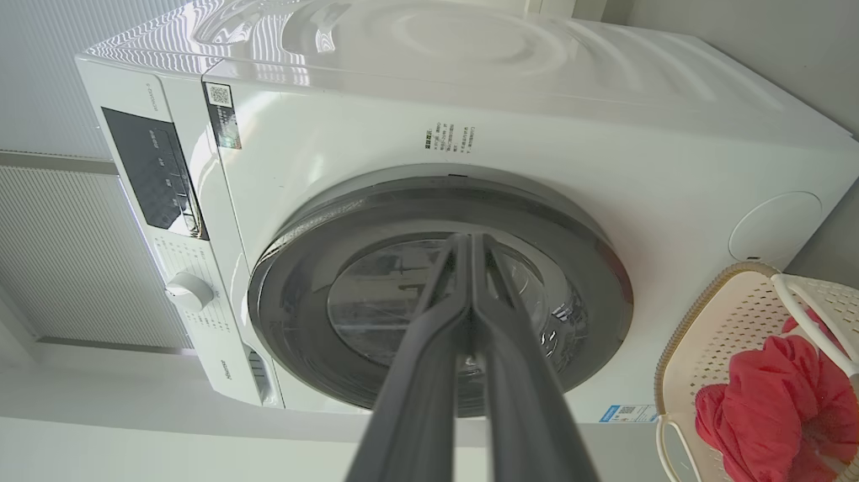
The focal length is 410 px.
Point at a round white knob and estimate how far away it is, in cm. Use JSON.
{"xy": [190, 293], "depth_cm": 51.9}
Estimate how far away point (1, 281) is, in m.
1.613
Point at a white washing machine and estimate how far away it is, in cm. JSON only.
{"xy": [344, 123], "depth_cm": 39.0}
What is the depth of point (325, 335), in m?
0.521
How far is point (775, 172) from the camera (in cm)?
42.4
